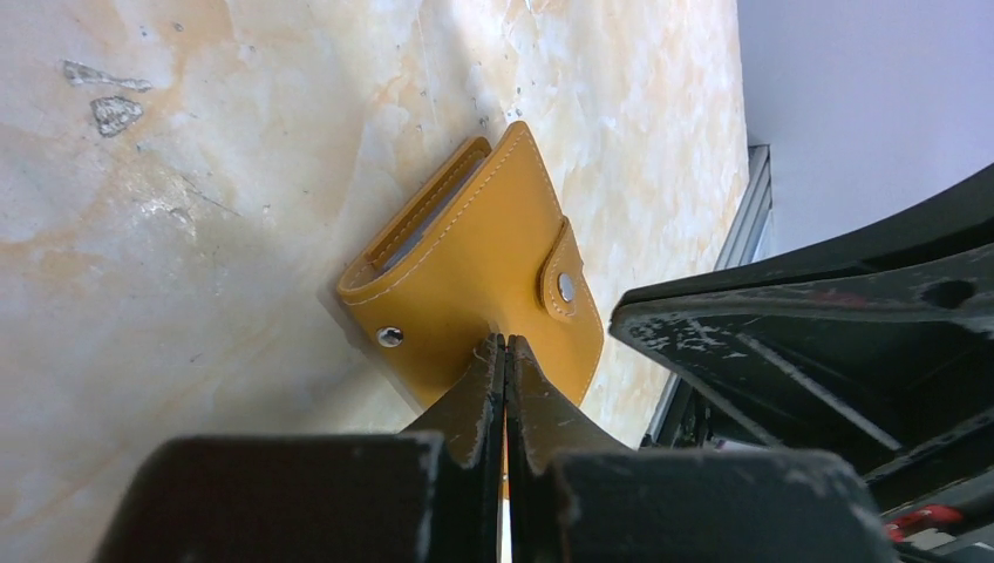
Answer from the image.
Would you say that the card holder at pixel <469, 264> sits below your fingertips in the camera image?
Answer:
No.
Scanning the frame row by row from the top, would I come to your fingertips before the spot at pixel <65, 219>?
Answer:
No.
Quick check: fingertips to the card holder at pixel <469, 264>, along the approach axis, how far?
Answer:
1.0 centimeters.
